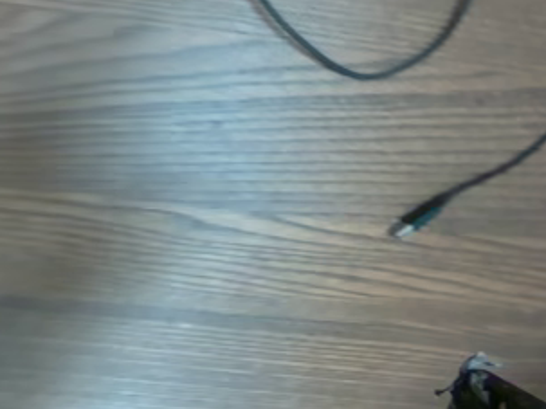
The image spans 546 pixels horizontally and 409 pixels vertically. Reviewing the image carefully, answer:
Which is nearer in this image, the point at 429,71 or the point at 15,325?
the point at 15,325

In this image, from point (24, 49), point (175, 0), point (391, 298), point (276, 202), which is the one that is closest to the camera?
point (24, 49)

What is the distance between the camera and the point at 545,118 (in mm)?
470

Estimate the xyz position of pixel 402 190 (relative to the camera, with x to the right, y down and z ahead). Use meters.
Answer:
(0.091, -0.011, 0.445)

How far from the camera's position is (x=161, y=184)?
15.64 inches

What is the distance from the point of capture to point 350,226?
437 mm

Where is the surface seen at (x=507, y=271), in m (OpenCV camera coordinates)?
(0.172, 0.049, 0.474)

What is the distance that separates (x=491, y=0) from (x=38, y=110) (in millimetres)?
332

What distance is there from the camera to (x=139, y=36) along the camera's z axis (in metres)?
0.384

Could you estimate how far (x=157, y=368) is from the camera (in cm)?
40.9

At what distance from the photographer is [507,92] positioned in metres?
0.460

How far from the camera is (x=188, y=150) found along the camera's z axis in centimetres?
40.0

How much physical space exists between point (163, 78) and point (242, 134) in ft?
0.220

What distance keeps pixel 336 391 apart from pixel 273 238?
12.4 cm

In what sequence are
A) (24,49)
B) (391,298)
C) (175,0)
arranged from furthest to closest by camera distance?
(391,298)
(175,0)
(24,49)

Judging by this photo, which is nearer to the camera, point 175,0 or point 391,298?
point 175,0

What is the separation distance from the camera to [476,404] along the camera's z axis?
0.096m

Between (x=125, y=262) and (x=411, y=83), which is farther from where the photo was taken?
(x=411, y=83)

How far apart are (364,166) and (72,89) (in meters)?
0.212

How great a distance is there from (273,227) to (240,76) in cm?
10.8

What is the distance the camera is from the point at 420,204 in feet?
1.476

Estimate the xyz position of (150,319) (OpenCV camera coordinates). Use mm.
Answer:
(-86, 81, 404)

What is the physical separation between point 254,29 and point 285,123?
2.68 inches
